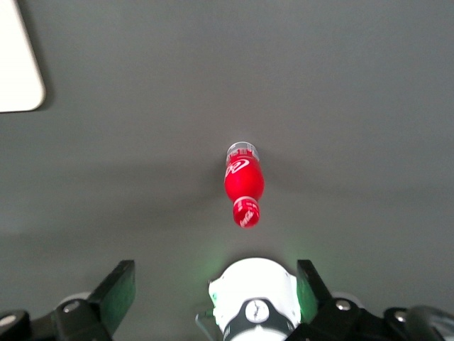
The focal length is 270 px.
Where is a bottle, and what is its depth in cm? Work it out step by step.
Position in the image: (243, 179)
Edge pixels: (225, 189), (263, 180)
Span in the image = sqrt((263 - 225)**2 + (189 - 180)**2) = 39 px
Real span ~ 4.9 cm
Depth = focal length * real span / span in the image = 270 * 4.9 / 39 = 33.9 cm
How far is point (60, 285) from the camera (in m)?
0.596
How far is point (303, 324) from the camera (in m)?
0.084
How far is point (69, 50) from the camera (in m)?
0.417
